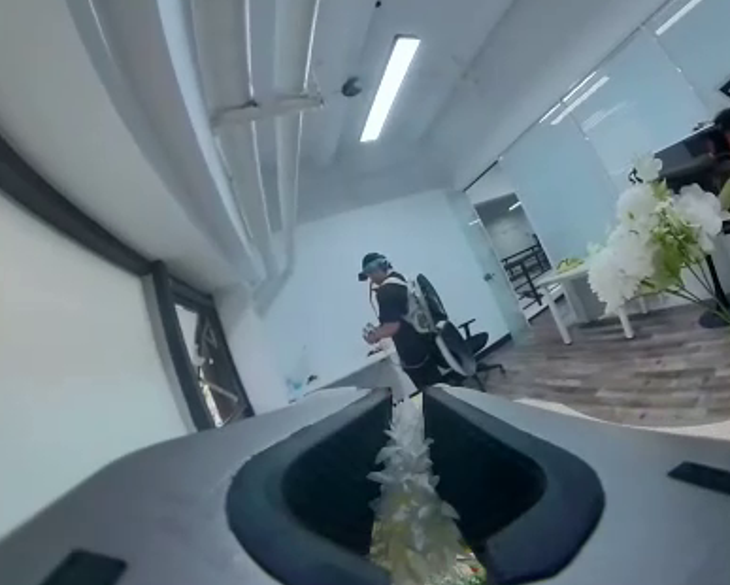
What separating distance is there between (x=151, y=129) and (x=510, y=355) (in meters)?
3.608

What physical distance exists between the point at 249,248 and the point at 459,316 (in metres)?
2.411

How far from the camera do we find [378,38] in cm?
176.8

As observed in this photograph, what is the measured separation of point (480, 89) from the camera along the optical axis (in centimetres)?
252.1

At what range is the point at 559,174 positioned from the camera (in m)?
2.375

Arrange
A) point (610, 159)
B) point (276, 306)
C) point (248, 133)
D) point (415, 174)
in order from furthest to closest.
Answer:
point (415, 174)
point (276, 306)
point (610, 159)
point (248, 133)

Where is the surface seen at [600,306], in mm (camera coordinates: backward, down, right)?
(-2446, 231, 2475)

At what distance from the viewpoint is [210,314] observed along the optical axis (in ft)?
6.409

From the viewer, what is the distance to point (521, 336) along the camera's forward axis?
11.164ft

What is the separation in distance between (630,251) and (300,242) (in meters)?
3.140

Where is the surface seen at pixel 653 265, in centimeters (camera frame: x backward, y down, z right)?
(-18.0, -1.5, 25.6)

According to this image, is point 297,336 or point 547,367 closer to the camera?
point 547,367

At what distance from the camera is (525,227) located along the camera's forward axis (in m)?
3.652

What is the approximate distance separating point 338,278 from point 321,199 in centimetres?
98.8

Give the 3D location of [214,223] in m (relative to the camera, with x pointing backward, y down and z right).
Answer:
(-1.497, -0.366, -0.858)

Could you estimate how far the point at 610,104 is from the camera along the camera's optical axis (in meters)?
1.585

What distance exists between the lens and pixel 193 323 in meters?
1.877

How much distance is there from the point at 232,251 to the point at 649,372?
3.031m

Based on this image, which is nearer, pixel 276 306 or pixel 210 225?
pixel 210 225

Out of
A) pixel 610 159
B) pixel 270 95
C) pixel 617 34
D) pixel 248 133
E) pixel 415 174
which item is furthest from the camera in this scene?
pixel 415 174

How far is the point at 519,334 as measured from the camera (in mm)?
3400

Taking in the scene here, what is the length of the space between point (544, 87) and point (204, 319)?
355.1 cm

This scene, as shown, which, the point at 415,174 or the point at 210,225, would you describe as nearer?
the point at 210,225
